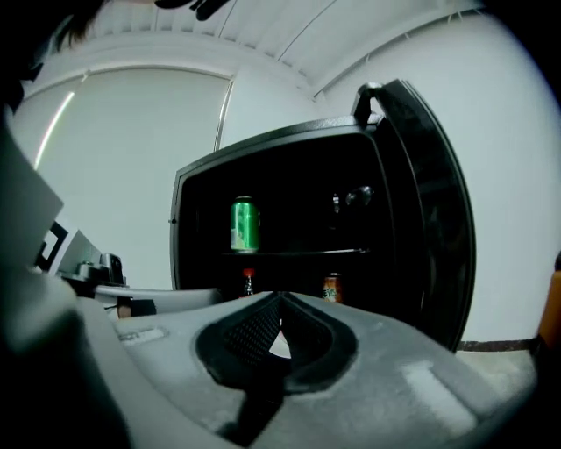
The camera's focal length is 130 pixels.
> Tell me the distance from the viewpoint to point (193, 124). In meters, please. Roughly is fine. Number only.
0.72
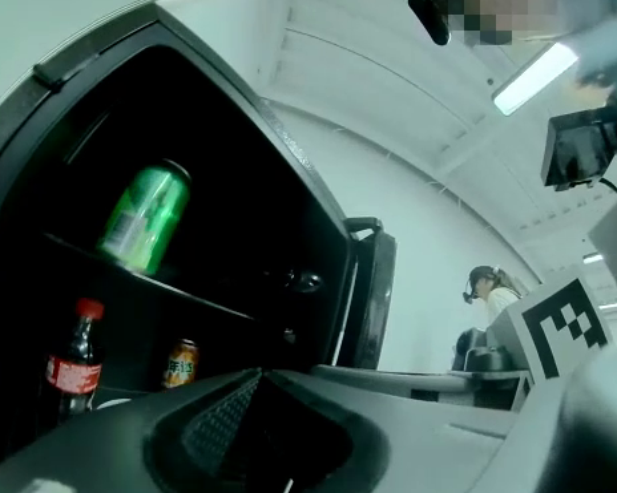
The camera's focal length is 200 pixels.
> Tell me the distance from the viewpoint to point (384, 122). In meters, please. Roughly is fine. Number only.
1.91
